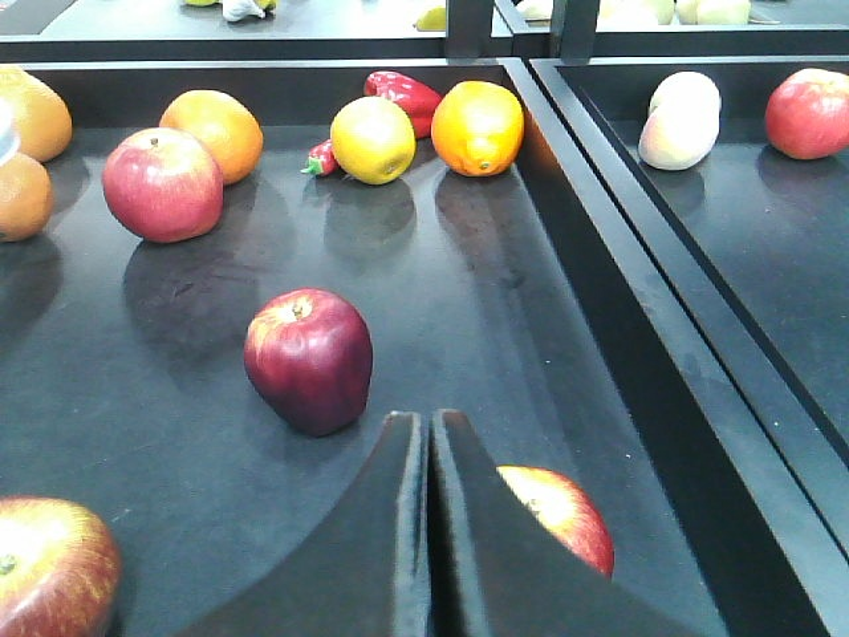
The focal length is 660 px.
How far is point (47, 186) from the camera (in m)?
0.570
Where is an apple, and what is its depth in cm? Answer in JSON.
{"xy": [163, 179], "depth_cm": 52.6}
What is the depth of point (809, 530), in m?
0.286
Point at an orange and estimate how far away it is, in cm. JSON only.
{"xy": [207, 113], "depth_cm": 61.3}
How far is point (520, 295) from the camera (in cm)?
52.4
